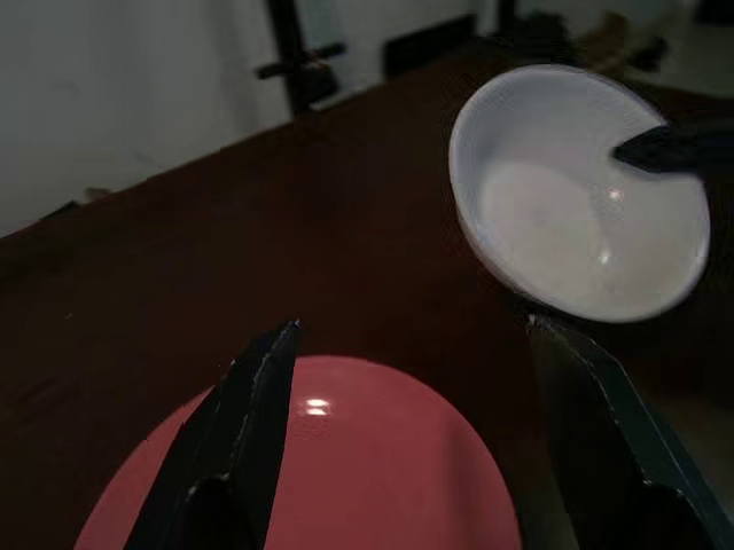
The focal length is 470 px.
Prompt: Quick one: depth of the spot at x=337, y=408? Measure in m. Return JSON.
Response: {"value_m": 0.260}

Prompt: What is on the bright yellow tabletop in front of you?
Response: The tabletop is dark brown, not yellow.

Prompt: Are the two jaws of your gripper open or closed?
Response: Open

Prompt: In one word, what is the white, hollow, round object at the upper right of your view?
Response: Bowl

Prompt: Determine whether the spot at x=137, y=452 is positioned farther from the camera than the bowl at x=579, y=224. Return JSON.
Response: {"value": false}

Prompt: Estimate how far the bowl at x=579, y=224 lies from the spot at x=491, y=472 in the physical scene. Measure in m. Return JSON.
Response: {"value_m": 0.164}

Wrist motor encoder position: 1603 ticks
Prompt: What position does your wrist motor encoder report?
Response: My wrist motor encoder reports 1603 ticks.

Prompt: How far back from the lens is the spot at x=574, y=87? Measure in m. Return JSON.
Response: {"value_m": 0.284}

